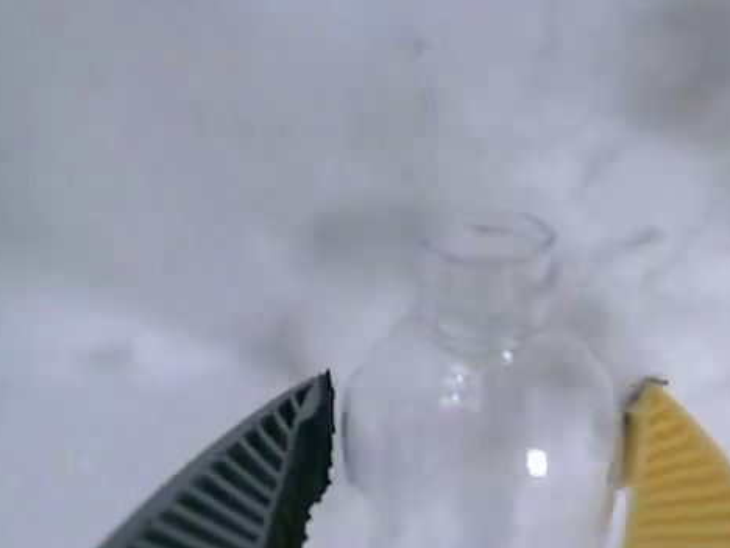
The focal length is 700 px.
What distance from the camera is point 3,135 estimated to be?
117mm

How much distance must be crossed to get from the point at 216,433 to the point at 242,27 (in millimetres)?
77

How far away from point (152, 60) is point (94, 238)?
1.30 inches

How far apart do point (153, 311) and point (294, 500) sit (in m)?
0.047

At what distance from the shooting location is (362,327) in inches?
5.00

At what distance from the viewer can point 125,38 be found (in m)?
0.109

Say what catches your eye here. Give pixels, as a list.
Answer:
- uncapped bottle (490,450)

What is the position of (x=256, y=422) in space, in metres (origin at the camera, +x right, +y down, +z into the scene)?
(-0.017, 0.024, 0.113)

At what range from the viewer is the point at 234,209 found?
0.392 ft

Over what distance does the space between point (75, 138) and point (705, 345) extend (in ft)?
0.373

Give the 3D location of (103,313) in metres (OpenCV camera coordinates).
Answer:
(-0.047, 0.007, 0.130)

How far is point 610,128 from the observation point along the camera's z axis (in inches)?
4.31

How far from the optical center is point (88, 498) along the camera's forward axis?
0.493 ft

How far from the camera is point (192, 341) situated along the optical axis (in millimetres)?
131

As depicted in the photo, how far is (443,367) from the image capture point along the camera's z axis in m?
0.123
